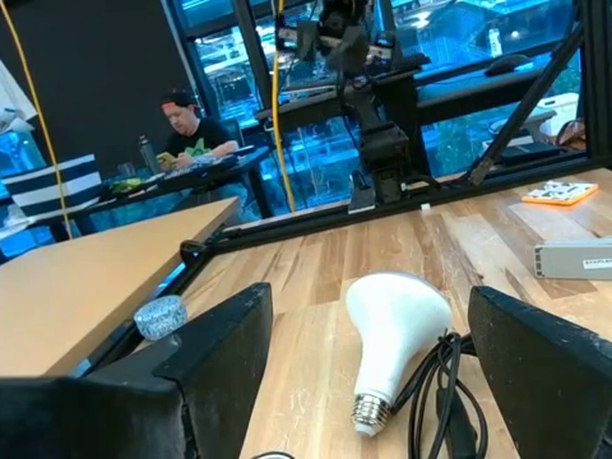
The spot at [460, 101] has a depth from the camera of 878 millimeters.
In this image, the depth of the spot at [233, 398] is roughly 72 millimeters.
The distance from the spot at [91, 139] to the spot at [444, 392] is 2351 millimeters.
Measured in 3D, the distance from the spot at [344, 421] to the spot at [523, 29] is 2530 millimeters.
The range from the camera to the spot at [444, 392] is 269 millimeters.
The spot at [523, 29] sits 2179 millimeters from the camera.
In camera coordinates, the spot at [344, 421] has a depth of 301 millimeters.
